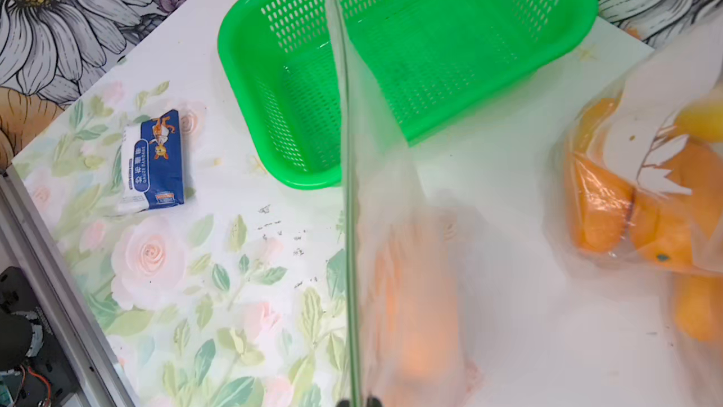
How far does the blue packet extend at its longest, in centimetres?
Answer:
Taking its longest dimension, the blue packet measures about 10.7 cm.
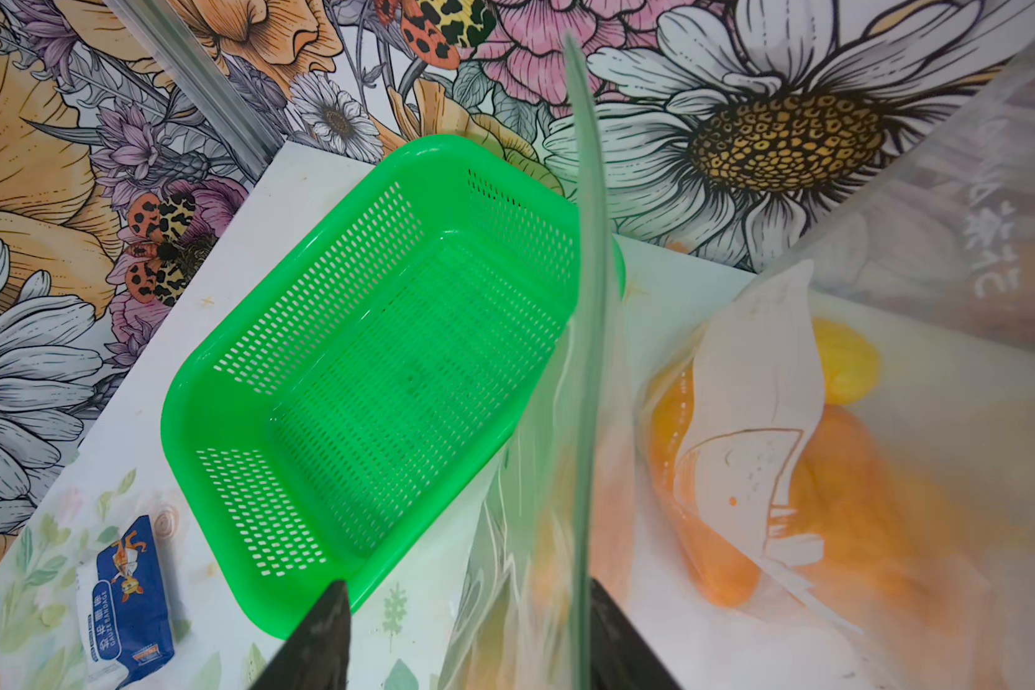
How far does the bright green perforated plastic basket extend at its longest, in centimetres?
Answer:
Taking its longest dimension, the bright green perforated plastic basket measures about 36.3 cm.
